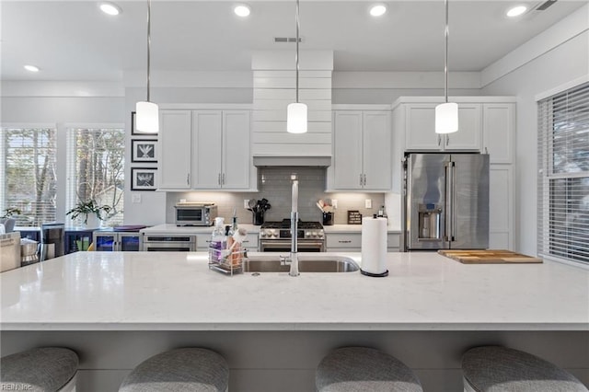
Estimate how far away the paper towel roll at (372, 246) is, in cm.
151.4
